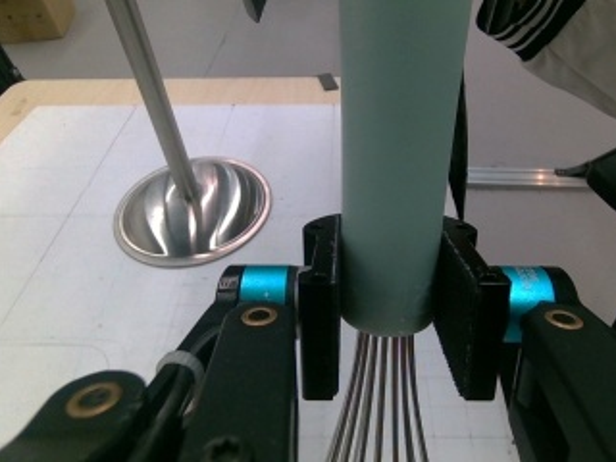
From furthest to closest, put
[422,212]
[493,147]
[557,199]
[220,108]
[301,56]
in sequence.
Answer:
[301,56] → [493,147] → [557,199] → [220,108] → [422,212]

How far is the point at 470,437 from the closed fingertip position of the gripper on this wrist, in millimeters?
212

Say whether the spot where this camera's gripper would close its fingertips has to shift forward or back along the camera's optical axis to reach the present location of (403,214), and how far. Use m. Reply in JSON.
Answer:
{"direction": "back", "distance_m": 0.032}

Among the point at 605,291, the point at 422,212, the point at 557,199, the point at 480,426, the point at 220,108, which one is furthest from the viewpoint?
the point at 557,199

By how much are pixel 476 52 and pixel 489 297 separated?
2.23 metres

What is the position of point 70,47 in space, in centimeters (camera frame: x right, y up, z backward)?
(-113.5, 88.4, -208.6)

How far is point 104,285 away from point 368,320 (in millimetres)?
325

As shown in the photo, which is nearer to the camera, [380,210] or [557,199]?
[380,210]

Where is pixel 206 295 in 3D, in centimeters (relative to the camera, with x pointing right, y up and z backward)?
(-8.1, -5.3, -34.8)

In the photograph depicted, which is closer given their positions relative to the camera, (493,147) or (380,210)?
(380,210)

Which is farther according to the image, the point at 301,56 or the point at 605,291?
the point at 301,56

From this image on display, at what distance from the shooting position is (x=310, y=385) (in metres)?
0.08

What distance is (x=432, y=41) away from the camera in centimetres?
6.8

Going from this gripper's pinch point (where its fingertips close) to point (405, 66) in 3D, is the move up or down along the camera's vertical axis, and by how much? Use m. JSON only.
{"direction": "up", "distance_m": 0.034}

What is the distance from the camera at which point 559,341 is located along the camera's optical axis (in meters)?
0.06

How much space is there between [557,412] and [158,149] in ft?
1.59

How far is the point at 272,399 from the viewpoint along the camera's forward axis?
0.05m

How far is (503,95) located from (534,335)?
1.90m

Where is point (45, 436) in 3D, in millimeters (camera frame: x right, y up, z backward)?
(-31, -24, -51)

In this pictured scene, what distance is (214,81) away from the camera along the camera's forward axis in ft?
1.98

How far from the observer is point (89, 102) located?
1.895 ft

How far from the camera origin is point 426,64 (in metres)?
0.07

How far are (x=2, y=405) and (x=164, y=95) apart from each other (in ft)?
0.80

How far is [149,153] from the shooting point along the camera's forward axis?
479 mm

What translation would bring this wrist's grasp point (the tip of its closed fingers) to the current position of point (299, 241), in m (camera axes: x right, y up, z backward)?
(-0.027, -0.003, -0.269)

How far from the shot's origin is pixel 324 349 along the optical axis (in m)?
0.08

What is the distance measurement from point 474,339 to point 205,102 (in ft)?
1.81
